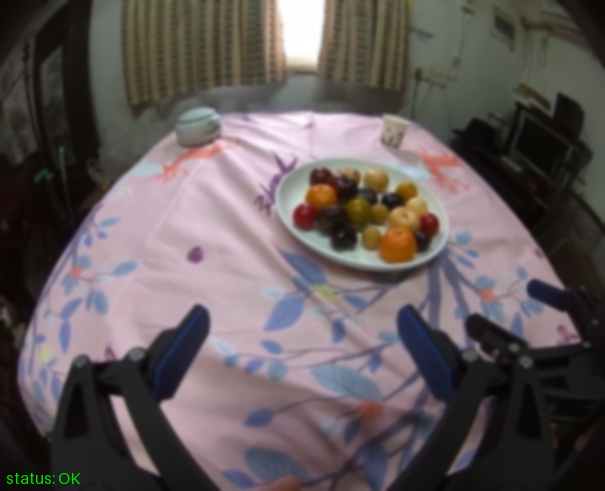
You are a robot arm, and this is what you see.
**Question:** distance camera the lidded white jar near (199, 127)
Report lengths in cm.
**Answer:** 51.8

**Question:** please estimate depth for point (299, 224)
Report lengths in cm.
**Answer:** 29.4

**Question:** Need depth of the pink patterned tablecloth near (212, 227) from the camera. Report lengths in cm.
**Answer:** 31.7

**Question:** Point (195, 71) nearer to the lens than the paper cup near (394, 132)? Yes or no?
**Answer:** No.

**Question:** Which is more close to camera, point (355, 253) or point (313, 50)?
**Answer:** point (355, 253)

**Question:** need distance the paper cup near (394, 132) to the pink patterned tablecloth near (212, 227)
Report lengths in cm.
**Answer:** 47.1

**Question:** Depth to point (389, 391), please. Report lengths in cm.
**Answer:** 16.6

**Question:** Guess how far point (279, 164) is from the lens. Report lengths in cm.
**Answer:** 45.0

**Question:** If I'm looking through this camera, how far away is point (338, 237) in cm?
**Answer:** 26.9

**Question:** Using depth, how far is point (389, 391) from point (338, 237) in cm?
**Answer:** 17.7

